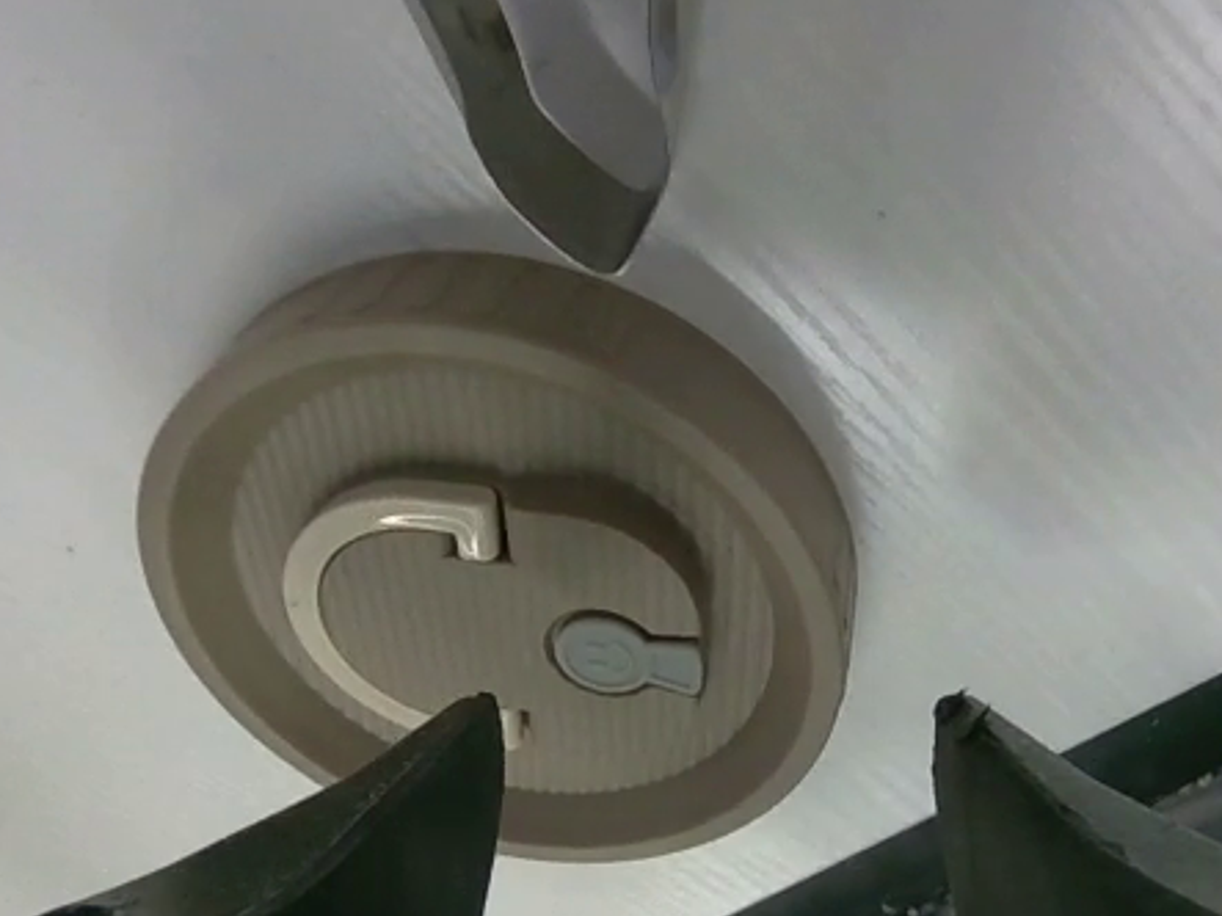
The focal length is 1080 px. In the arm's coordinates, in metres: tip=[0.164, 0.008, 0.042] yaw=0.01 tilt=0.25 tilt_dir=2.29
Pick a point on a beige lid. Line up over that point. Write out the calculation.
Beige lid: pixel (456, 475)
Spot straight below the gripper: (735, 623)
Error right in the picture ≈ -0.041 m
Error up in the picture ≈ 0.020 m
Picture right, in the arm's axes = (cos(yaw), sin(yaw)) = (cos(0.01), sin(0.01)) = (1.000, 0.010)
Picture up, in the arm's axes = (-sin(yaw), cos(yaw)) = (-0.010, 1.000)
Move = error right * picture right + error up * picture up = -0.041 * (1.000, 0.010) + 0.020 * (-0.010, 1.000) = (-0.041, 0.020) m
Goal = tip + move = (0.164, 0.008) + (-0.041, 0.020) = (0.123, 0.028) m
Length of the move = sqrt((-0.041)^2 + 0.020^2) = 0.046 m
Already lined up (within 0.02 m)? 0.046 >= 0.02, so no
